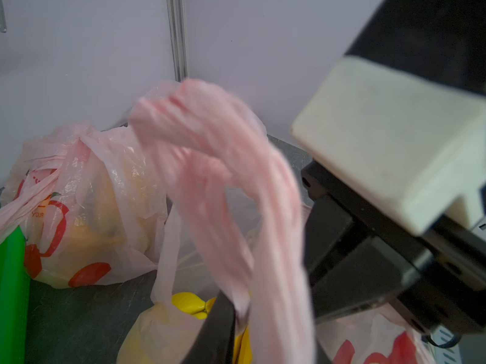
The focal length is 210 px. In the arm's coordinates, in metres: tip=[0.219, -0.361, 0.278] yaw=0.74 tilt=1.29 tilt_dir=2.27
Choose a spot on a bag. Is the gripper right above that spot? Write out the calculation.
Bag: pixel (82, 198)
Going straight down, the gripper lands at: (251, 294)
Error right in the picture ≈ -0.213 m
Error up in the picture ≈ 0.154 m
Picture right, in the arm's axes = (cos(yaw), sin(yaw)) = (cos(0.74), sin(0.74)) = (0.738, 0.674)
Picture up, in the arm's axes = (-sin(yaw), cos(yaw)) = (-0.674, 0.738)
Move = error right × picture right + error up × picture up = -0.213 × (0.738, 0.674) + 0.154 × (-0.674, 0.738) = (-0.261, -0.030) m
Target = tip + move = (0.219, -0.361) + (-0.261, -0.030) = (-0.042, -0.391) m
Length of the move = √((-0.261)² + (-0.030)²) = 0.263 m
Lined up (within 0.02 m)? 0.263 ≥ 0.02, so no
